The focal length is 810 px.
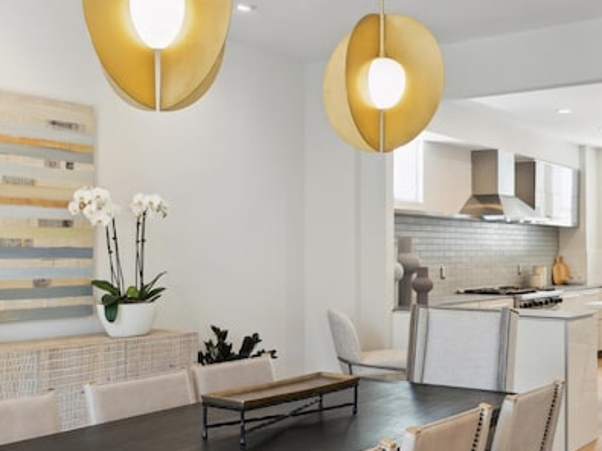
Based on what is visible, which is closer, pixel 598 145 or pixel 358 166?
pixel 358 166

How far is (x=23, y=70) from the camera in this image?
4.13 m

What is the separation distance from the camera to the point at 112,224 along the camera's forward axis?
4.52 m

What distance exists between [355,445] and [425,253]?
510 cm

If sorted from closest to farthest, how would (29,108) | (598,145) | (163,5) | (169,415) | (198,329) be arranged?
(163,5)
(169,415)
(29,108)
(198,329)
(598,145)

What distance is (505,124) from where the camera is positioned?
7936mm

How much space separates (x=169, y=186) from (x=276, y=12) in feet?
3.96

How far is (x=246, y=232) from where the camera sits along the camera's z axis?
217 inches

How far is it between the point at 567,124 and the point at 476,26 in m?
3.57

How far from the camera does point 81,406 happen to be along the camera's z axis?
12.5 ft

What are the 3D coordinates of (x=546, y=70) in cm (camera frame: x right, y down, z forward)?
(153, -96, 511)

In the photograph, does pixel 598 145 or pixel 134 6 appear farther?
pixel 598 145

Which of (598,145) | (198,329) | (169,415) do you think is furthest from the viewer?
(598,145)

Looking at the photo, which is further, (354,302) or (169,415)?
(354,302)

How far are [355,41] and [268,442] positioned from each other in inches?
57.2

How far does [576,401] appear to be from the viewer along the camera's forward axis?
5.02m

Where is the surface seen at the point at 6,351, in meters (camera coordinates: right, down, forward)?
(-1.29, 0.55, 3.54)

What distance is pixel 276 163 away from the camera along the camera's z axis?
19.1 feet

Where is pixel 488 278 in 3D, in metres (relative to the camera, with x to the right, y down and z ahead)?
(1.91, 0.54, 8.28)

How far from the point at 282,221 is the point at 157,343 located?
1909mm

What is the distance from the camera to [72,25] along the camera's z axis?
14.4 feet

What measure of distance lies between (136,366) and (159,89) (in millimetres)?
2293

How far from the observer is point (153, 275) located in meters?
4.79
